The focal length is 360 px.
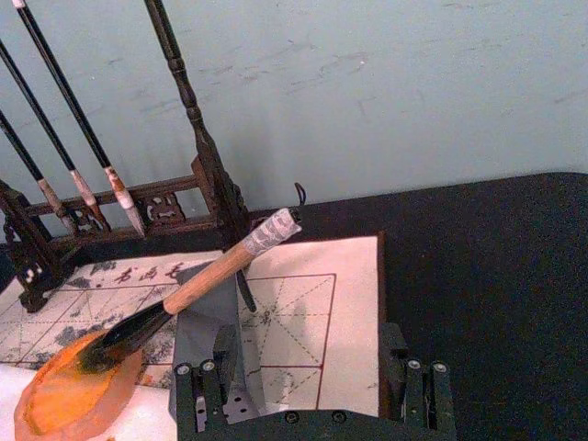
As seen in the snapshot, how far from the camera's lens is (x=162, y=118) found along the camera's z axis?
442 millimetres

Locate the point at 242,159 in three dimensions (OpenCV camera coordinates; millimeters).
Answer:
(-62, -77, 452)

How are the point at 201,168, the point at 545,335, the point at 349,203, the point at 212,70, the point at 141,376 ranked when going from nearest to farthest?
the point at 545,335
the point at 141,376
the point at 201,168
the point at 212,70
the point at 349,203

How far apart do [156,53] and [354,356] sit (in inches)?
14.62

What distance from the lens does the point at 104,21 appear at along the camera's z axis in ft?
1.281

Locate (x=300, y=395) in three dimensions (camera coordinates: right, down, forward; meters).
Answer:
(0.006, 0.117, 0.241)

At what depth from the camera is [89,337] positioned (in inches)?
12.35

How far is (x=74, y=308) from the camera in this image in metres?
0.397

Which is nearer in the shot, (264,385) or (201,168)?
(264,385)

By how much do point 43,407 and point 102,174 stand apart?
0.322 m

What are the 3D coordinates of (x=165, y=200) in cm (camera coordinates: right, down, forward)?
(-12.7, -2.0, 36.4)

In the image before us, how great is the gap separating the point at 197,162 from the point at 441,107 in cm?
25.5

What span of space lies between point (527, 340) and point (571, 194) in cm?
18.6

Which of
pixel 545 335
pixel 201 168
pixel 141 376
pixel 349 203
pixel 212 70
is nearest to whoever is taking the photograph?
pixel 545 335

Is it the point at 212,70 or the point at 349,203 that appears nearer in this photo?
the point at 212,70

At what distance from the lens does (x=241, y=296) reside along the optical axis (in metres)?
0.312

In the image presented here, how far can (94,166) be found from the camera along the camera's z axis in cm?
50.0

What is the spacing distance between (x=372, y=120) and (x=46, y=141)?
433 millimetres

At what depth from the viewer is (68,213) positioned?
38.2 centimetres

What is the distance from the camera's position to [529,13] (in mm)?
319

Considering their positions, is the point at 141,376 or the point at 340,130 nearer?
the point at 141,376

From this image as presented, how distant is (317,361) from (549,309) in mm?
164

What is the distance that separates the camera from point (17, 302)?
0.437m
